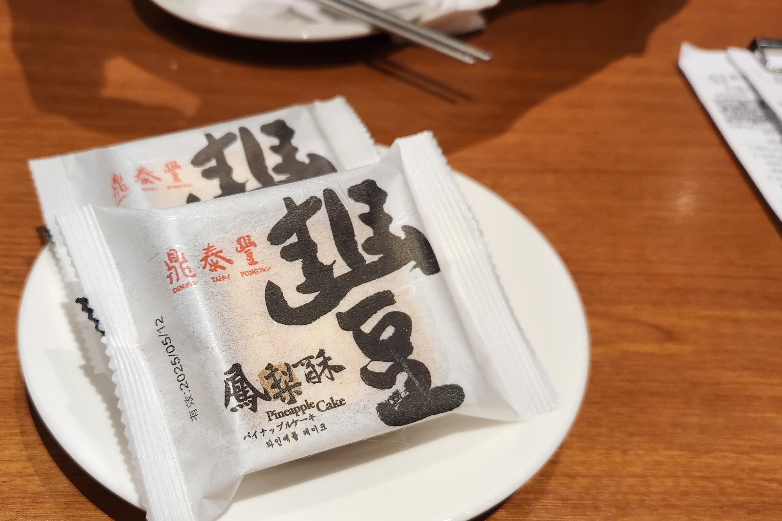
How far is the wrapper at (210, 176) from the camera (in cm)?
22.5
